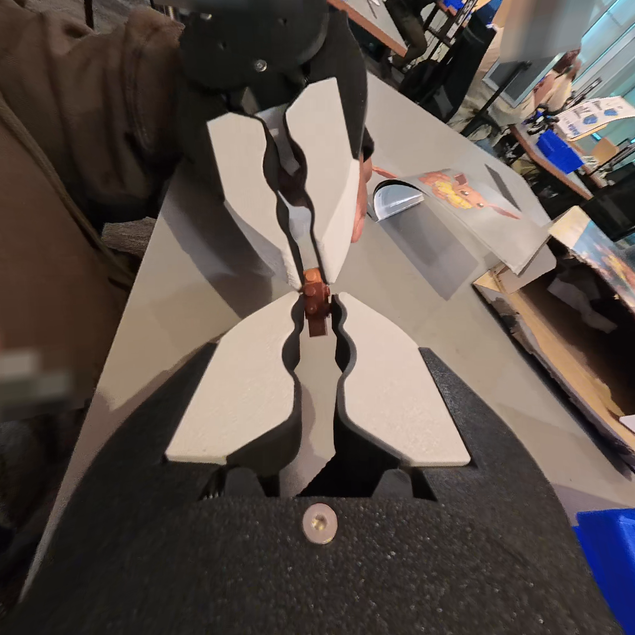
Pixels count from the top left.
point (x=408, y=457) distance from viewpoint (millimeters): 64
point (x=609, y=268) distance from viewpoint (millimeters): 385
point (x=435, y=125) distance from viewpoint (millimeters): 625
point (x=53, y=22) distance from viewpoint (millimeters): 206
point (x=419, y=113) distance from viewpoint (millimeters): 612
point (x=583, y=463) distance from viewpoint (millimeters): 285
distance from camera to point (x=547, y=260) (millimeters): 336
